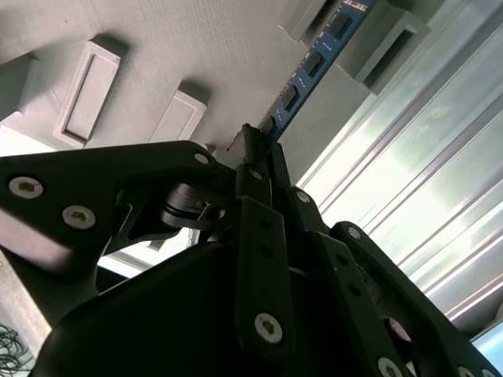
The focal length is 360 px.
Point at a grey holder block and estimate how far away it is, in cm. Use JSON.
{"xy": [101, 57], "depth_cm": 17.3}
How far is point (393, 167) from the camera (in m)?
0.22
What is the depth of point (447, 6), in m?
0.17
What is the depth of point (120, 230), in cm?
9.9
